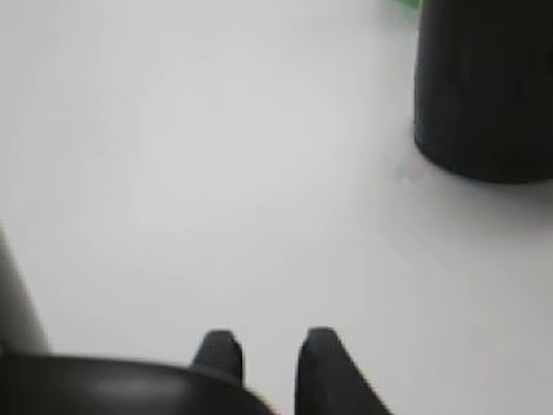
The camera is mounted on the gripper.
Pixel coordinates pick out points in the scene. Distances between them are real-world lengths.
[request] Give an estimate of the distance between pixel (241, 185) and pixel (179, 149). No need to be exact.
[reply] Straight line: 3 cm.
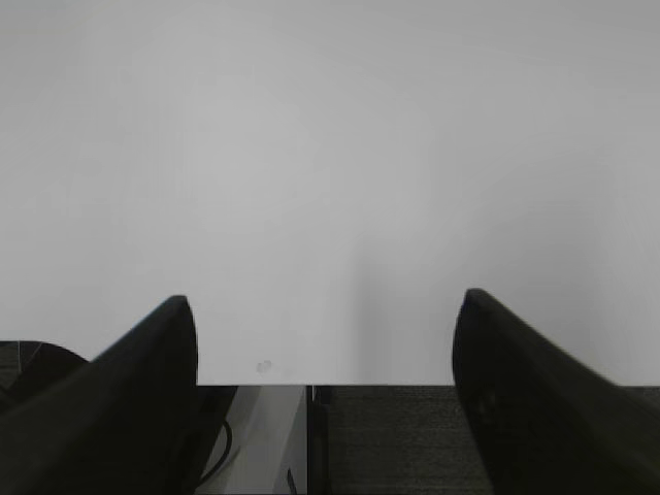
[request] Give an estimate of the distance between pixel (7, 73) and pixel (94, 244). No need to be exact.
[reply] Straight line: 9 cm.
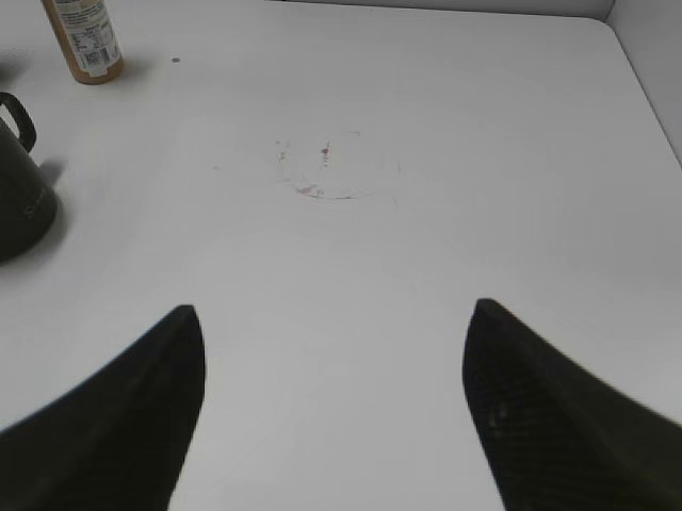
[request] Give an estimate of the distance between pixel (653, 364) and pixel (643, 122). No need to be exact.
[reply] Straight line: 26 cm.
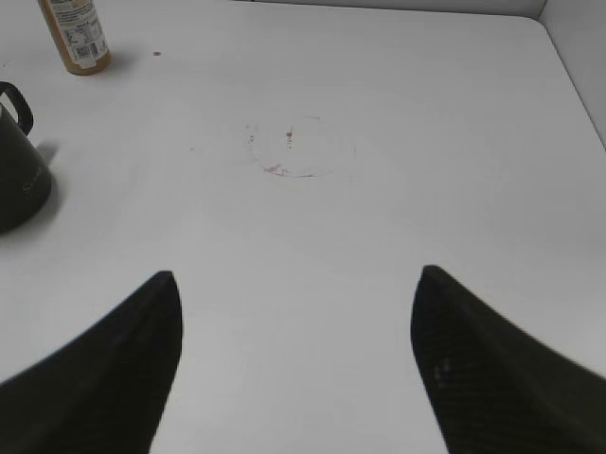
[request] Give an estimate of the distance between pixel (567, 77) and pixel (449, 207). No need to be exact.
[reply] Straight line: 27 cm.
